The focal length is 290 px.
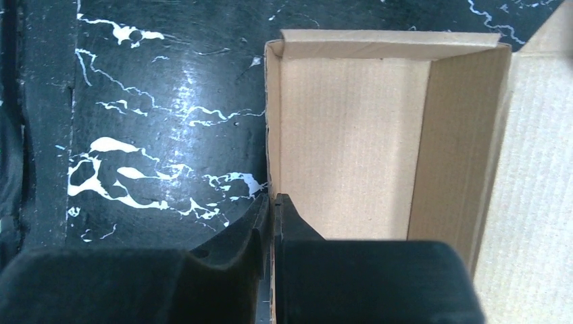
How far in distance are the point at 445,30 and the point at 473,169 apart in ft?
0.290

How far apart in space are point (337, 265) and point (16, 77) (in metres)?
0.212

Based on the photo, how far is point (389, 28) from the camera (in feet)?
0.571

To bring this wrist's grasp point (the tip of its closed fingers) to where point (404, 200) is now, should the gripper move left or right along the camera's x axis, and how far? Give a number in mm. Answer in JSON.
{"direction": "right", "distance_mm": 86}

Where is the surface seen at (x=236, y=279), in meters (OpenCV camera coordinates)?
(-0.011, 0.024, 0.061)

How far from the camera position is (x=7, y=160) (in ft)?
0.560

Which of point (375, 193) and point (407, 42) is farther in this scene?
point (375, 193)

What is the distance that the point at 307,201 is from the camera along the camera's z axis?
190 mm

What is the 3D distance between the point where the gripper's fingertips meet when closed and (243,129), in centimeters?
5.1

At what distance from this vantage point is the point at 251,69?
0.559 feet

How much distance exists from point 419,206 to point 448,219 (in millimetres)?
22

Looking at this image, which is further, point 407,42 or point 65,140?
point 65,140

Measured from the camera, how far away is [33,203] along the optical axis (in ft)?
0.587

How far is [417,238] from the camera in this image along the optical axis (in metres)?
0.194

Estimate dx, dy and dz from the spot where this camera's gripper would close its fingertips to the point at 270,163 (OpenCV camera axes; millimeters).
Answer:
(-2, -18, 25)

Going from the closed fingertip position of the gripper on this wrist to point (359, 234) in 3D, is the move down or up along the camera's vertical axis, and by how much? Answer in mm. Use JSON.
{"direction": "down", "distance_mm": 29}

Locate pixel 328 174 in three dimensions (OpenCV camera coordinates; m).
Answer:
(0.026, 0.006, 0.187)

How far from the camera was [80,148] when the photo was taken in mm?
169

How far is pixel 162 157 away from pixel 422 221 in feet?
0.553

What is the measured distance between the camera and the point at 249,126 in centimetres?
17.7

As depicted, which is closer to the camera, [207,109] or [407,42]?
[407,42]

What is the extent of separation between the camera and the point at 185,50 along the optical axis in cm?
16.4

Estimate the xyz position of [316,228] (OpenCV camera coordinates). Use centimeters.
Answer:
(2.0, 4.2, 19.5)

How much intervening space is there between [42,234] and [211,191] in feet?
0.362

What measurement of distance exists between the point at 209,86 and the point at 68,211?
115 mm
